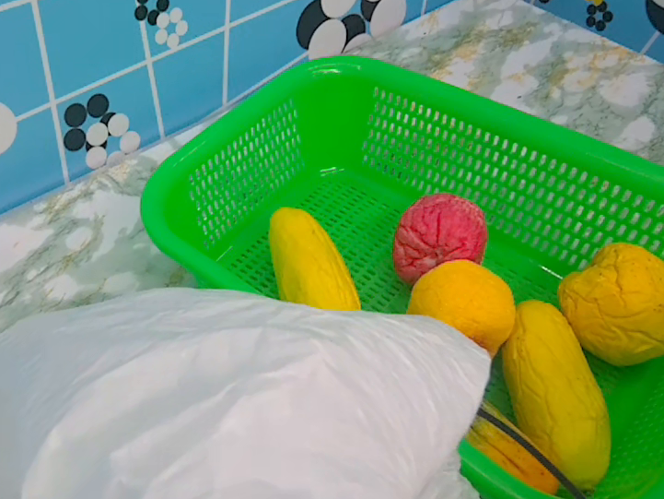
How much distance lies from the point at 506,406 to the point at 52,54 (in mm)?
473

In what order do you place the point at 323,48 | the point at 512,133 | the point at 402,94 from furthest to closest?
the point at 323,48 → the point at 402,94 → the point at 512,133

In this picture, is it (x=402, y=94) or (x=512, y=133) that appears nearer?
(x=512, y=133)

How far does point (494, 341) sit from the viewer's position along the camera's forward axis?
17.55 inches

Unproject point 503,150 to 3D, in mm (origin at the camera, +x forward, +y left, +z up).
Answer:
(530, -122, 69)

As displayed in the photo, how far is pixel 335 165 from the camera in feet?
2.01

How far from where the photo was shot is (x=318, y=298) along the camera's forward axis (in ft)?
1.48

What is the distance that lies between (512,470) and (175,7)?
487mm

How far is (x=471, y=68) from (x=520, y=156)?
0.25 meters

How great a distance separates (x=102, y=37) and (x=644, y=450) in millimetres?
523

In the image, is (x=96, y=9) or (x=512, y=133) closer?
(x=512, y=133)

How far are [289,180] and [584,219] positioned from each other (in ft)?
0.76

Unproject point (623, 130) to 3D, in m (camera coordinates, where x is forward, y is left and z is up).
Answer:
(0.675, -0.257, 0.100)

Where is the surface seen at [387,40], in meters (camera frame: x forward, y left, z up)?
(0.780, -0.054, 0.227)

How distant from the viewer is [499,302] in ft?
1.46

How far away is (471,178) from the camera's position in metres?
0.56

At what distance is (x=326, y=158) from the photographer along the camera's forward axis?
60.8 cm

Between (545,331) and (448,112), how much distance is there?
183mm

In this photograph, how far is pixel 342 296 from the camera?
17.93 inches

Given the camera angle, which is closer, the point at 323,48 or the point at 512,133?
the point at 512,133

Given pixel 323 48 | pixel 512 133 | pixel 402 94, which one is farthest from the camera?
pixel 323 48

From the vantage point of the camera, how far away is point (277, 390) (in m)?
0.10

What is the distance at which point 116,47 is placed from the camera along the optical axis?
1.942 feet
